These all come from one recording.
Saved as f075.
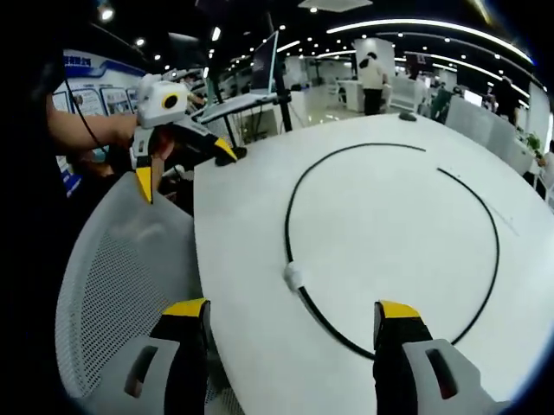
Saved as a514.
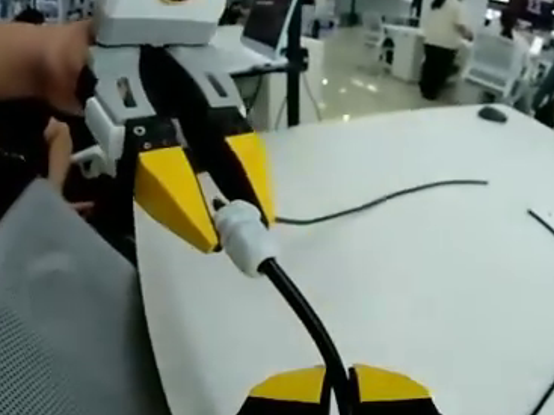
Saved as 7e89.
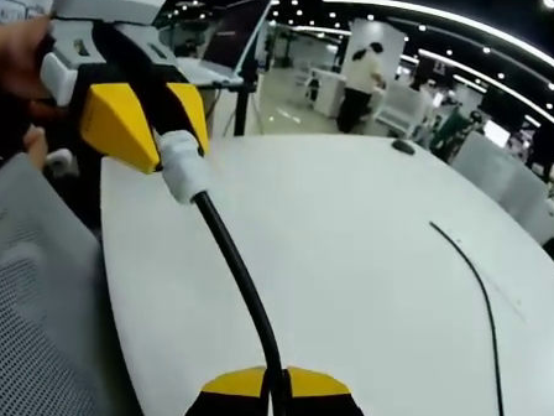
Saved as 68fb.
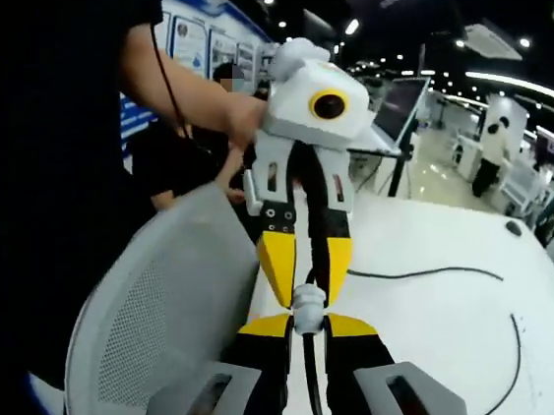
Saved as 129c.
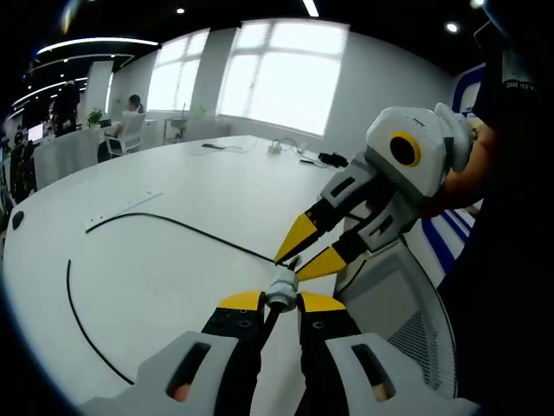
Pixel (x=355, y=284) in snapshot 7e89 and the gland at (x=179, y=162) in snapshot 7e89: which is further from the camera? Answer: Pixel (x=355, y=284) in snapshot 7e89
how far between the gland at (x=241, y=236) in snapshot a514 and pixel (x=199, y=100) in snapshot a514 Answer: Approximately 8.1 centimetres
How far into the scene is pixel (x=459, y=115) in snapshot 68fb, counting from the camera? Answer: Approximately 342.9 centimetres
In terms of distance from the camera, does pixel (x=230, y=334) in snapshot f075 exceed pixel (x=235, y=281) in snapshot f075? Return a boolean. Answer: False
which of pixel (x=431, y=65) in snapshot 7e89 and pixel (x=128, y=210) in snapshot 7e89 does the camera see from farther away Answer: Pixel (x=431, y=65) in snapshot 7e89
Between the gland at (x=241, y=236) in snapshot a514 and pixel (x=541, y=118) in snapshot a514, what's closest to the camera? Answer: The gland at (x=241, y=236) in snapshot a514
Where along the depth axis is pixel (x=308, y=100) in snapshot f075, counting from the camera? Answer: Approximately 436.8 centimetres
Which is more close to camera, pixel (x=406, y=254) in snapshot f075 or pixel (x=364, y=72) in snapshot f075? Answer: Pixel (x=406, y=254) in snapshot f075
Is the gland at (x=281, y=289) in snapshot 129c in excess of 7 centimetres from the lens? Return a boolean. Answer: True
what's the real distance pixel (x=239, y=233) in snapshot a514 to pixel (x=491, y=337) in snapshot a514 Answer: Approximately 29.3 centimetres
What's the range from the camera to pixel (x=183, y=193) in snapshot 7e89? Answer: Approximately 10.0 centimetres
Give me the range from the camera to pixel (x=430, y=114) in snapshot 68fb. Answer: Approximately 411.7 centimetres
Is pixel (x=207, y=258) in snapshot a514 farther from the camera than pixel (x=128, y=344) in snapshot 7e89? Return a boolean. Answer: True
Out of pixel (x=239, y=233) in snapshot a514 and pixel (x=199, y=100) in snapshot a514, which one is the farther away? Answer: Pixel (x=199, y=100) in snapshot a514
